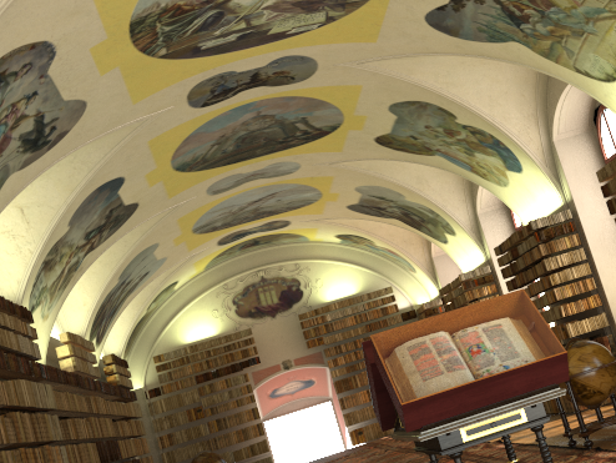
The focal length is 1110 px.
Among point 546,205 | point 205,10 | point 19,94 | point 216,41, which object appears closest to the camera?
point 19,94

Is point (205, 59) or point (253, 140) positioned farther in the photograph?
point (253, 140)

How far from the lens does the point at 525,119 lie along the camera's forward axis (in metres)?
21.8

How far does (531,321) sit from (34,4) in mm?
7657

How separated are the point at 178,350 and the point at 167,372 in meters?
0.82

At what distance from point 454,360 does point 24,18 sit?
25.1ft

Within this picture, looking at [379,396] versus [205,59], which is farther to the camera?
[205,59]

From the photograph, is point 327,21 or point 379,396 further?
point 327,21

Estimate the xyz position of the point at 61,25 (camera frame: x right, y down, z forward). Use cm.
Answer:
(-308, -259, 1406)

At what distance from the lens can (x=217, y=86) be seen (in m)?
19.7

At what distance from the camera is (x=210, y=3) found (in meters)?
15.8

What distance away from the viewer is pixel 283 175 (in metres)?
28.5

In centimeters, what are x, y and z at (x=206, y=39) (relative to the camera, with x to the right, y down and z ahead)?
(-157, -298, 1720)

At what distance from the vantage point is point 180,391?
3838cm

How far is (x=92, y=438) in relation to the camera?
24596 mm

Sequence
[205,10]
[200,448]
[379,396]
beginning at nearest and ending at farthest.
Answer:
[379,396], [205,10], [200,448]

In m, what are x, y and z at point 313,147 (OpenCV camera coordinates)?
(0.14, -1.97, 26.02)

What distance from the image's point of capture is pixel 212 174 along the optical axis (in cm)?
2600

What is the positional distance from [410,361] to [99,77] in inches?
386

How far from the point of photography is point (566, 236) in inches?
887

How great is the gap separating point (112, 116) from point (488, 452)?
839 centimetres

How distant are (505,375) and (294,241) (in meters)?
31.6

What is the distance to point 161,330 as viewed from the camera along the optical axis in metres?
38.7
